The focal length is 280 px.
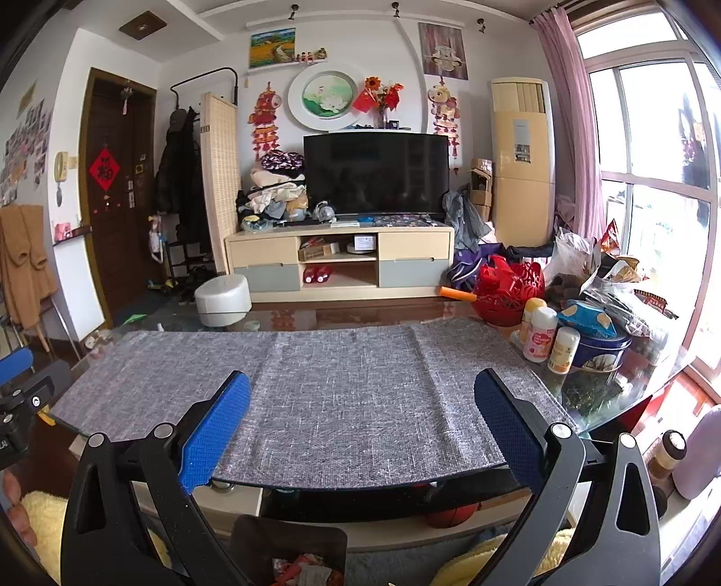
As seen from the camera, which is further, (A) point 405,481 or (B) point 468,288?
(B) point 468,288

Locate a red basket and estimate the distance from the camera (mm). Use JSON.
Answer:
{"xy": [512, 298], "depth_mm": 544}

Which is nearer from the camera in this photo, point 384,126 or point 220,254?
point 220,254

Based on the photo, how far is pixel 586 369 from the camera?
1.342ft

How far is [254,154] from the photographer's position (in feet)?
6.232

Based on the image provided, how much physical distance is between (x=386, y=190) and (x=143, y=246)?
2.203 meters

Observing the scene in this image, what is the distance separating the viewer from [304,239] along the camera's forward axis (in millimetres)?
1770

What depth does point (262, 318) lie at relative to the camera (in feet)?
2.345

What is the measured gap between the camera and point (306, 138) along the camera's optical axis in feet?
5.802

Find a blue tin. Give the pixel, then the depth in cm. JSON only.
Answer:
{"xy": [595, 347], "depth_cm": 38.9}

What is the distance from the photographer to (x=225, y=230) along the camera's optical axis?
164.7 centimetres

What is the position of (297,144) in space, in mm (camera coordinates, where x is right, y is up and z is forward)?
(-489, 1184, 1900)

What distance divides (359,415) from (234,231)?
178.4cm

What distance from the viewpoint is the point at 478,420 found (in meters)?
0.354

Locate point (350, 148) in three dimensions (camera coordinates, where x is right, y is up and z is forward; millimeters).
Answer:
(-72, 1081, 1817)

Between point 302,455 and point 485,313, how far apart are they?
49.1 cm

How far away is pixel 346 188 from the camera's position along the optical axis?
1.910m

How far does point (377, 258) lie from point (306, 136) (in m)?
1.067

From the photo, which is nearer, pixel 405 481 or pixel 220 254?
pixel 405 481

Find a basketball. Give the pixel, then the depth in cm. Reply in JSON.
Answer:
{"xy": [453, 514], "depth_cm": 38.1}
